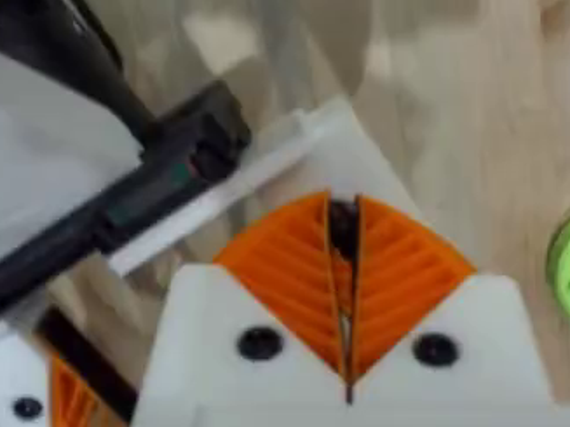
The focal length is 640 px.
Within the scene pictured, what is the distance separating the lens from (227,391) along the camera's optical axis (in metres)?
0.130

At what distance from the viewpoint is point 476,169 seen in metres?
0.384

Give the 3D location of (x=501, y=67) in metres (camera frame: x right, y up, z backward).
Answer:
(0.127, 0.086, -0.363)

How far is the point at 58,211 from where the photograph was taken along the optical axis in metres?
0.184

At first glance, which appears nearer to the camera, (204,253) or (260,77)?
(260,77)

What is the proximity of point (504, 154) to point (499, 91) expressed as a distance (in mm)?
39

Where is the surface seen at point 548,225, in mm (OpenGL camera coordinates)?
(167, -8, -395)

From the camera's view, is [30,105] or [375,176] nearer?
[30,105]

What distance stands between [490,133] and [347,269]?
239 millimetres

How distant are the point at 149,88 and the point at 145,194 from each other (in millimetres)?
201

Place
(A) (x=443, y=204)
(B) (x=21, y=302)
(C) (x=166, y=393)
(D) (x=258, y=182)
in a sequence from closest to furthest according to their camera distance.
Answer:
1. (C) (x=166, y=393)
2. (D) (x=258, y=182)
3. (B) (x=21, y=302)
4. (A) (x=443, y=204)

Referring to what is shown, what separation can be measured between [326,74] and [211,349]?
25.5cm

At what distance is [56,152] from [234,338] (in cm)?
6.5

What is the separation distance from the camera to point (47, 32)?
187 millimetres

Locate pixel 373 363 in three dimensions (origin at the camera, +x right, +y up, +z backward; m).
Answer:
(0.020, -0.033, -0.141)

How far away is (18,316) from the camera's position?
0.229m

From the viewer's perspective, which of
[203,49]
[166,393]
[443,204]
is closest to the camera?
[166,393]

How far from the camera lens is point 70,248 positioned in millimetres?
195

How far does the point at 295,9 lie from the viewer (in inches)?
13.98

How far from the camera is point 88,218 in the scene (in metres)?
0.189

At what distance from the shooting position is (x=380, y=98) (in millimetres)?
371

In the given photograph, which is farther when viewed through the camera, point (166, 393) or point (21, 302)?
point (21, 302)

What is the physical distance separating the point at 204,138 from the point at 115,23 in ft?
0.693
